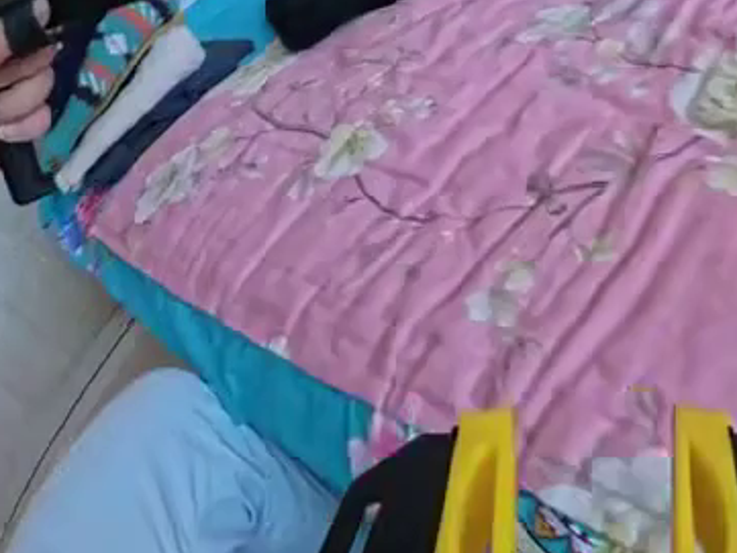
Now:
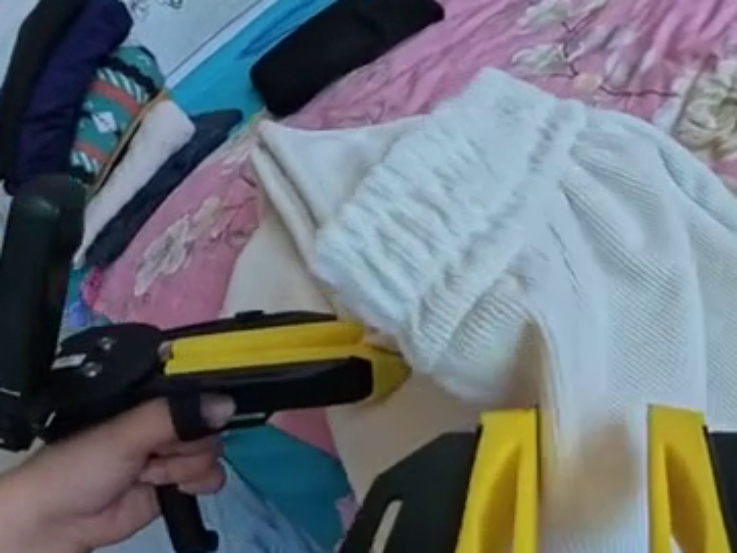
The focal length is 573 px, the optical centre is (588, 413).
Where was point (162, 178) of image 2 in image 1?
[168, 104]
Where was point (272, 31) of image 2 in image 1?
out of view
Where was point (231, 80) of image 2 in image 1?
[244, 9]
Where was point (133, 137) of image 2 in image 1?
[143, 61]
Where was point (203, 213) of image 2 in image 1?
[211, 143]
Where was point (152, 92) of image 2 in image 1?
[165, 17]
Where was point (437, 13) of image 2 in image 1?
out of view
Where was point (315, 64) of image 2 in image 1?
[333, 1]
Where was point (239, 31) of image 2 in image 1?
out of view
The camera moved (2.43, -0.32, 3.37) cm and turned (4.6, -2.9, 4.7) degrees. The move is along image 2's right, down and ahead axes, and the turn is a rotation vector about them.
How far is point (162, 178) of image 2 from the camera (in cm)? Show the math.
Match in image 1: (168, 104)
Lens distortion: too large to triangulate
Estimated depth ≈ 74.4 cm
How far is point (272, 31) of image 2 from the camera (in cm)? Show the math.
Match in image 1: out of view, so can't triangulate
Estimated depth ≈ 106.8 cm
